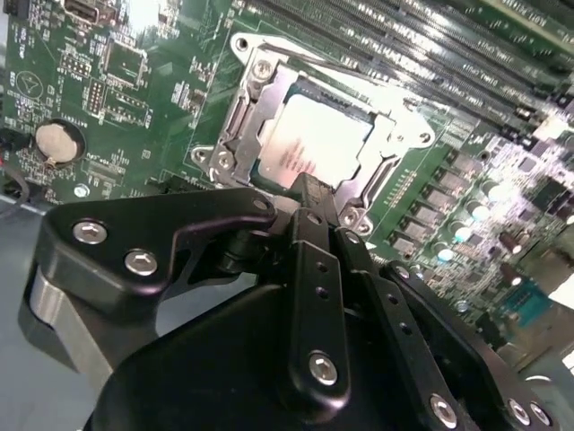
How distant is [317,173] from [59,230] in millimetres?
124

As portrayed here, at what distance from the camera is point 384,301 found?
9.2cm

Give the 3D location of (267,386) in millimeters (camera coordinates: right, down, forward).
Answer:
(-3, 31, 63)

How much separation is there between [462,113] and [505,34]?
1.36 inches

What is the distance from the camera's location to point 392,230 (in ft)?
0.642

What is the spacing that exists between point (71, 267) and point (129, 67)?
12.6 cm

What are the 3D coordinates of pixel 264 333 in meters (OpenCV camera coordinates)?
(-0.005, 0.025, 0.074)

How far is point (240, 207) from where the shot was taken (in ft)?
0.351

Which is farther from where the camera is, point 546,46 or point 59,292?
point 546,46

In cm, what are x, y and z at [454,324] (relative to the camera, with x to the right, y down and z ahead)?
(4.9, 3.2, 10.2)

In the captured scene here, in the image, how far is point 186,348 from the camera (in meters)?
0.063

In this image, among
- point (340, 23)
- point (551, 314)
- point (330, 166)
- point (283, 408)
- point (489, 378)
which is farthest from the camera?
point (551, 314)

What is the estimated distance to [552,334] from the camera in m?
0.193

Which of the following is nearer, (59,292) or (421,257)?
(59,292)

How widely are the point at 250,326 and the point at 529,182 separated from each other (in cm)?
17.4

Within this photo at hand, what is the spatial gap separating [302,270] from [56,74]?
0.511 ft

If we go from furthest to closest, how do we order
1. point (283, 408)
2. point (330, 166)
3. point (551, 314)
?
point (551, 314)
point (330, 166)
point (283, 408)

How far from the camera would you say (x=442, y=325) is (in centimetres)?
10.1

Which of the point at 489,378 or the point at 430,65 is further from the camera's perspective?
the point at 430,65

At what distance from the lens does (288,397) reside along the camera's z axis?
6.0 centimetres

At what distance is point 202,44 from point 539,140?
15.2 centimetres

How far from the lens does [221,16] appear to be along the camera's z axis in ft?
0.493

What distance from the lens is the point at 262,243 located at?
115 mm
